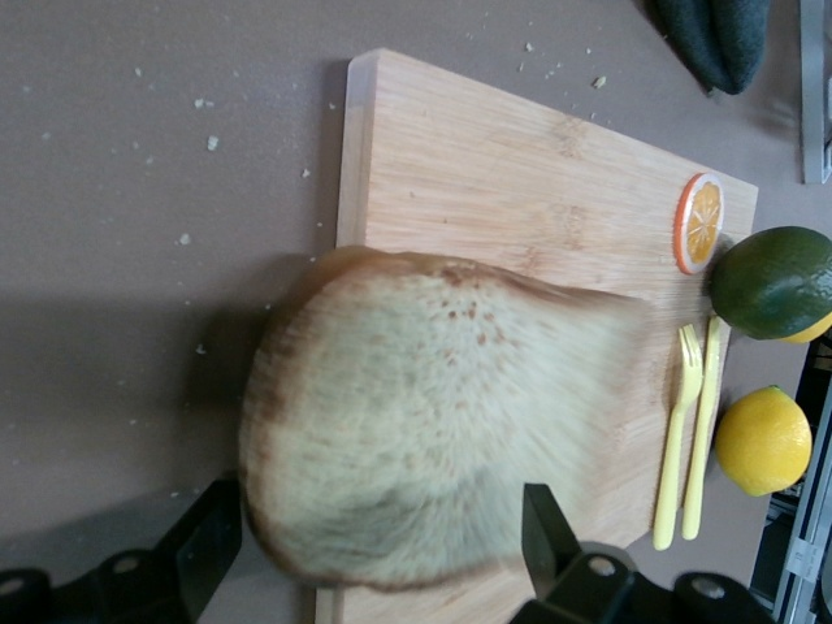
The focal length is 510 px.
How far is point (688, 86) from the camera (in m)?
0.293
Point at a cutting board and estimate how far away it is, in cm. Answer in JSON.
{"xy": [460, 168], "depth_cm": 17.2}
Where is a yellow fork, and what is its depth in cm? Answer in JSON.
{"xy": [692, 354], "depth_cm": 30.5}
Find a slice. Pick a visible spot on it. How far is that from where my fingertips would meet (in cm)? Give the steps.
Where the fingertips would meet: at (386, 497), depth: about 16.4 cm
Slice: at (700, 211), depth: about 28.7 cm
Forward = object depth - fingertip depth = 28.7 - 16.4 = 12.3 cm
Right of the fingertips: about 17.2 cm
Down from the fingertips: about -11.9 cm
Distance = sqrt(forward^2 + right^2 + down^2) = sqrt(12.3^2 + 17.2^2 + (-11.9)^2) = 24.3 cm
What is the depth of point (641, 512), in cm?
32.1
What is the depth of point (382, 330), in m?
0.131
